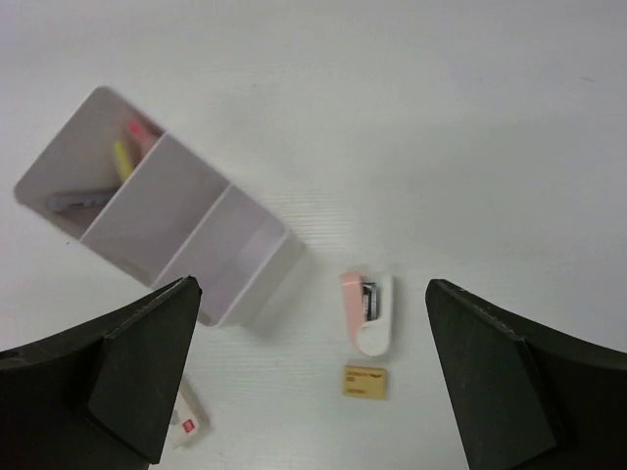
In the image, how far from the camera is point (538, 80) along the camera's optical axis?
1.105 ft

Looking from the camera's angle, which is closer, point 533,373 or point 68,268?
point 533,373

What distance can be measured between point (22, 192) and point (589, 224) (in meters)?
0.413

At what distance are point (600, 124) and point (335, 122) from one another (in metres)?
0.223

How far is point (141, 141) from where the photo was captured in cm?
28.1

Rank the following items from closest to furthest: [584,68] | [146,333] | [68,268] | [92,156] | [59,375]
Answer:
[59,375] → [146,333] → [92,156] → [584,68] → [68,268]

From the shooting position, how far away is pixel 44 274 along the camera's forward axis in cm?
37.6

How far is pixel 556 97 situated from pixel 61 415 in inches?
15.66

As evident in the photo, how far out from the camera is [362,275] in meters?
0.326

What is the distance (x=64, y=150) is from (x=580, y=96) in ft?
1.335

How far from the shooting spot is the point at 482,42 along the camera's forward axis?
353 mm

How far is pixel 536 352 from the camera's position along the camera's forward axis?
77 millimetres

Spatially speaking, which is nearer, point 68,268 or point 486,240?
point 486,240

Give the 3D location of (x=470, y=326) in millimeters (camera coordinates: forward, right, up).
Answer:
(107, 45, -26)

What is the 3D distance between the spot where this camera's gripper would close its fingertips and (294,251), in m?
0.165

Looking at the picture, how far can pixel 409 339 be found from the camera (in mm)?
309

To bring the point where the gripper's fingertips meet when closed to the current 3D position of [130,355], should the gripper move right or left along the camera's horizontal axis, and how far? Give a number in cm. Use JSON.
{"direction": "left", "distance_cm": 4.5}

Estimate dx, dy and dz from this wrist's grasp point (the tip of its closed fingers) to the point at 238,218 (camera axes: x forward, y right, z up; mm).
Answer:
(152, -56, 32)

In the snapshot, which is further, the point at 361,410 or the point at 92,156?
the point at 361,410

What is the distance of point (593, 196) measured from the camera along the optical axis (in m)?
0.309

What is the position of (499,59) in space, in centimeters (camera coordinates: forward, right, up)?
(34.7, 17.2, 15.8)

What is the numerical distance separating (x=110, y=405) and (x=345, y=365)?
248mm

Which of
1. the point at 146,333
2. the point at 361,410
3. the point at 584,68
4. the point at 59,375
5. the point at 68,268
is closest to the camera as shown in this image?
the point at 59,375

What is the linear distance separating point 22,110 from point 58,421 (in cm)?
48.2

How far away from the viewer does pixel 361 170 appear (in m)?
0.346

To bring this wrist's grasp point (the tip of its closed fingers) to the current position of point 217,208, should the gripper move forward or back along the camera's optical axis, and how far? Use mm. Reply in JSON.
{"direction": "forward", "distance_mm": 117}

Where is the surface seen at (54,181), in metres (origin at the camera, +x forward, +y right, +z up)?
(0.260, -0.174, 0.035)
